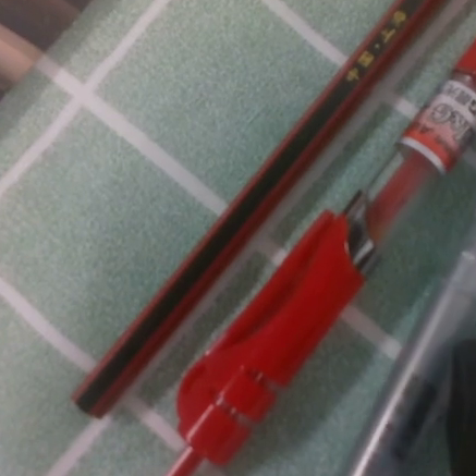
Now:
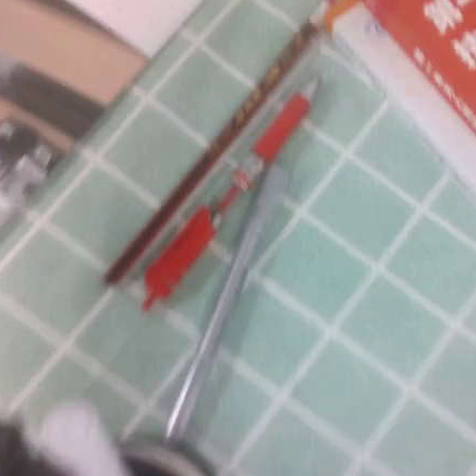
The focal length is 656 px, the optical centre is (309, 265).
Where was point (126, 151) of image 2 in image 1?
[152, 79]
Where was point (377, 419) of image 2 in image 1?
out of view
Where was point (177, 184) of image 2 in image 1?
[266, 158]
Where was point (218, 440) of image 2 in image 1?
out of view
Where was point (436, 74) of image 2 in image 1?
out of view
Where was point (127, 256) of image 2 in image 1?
[141, 337]
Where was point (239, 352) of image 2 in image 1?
out of view
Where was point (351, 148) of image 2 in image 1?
out of view
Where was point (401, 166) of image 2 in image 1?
out of view
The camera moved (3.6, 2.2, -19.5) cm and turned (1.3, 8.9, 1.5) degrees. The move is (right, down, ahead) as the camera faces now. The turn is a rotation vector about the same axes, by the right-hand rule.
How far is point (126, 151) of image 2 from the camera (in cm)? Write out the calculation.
In image 1: (152, 79)
Lens distortion: small
Corrected for the turn = (152, 79) rotated by (-1.3, -8.9, -1.5) degrees = (36, 92)
Disparity in x = 36 − 126 = -90 px
Pixels from centre = 36 − 309 = -273 px
Depth = (focal length × move right − pixels from centre × move ahead) ÷ disparity = (656 × 3.6 − (-273) × (-19.5)) ÷ (-90) = (2361.6 − 5323.5) ÷ (-90) = -2961.9 ÷ (-90) = 32.9 cm
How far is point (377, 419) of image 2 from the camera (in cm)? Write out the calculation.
In image 1: out of view, so can't triangulate
Depth by eye ≈ 31.6 cm
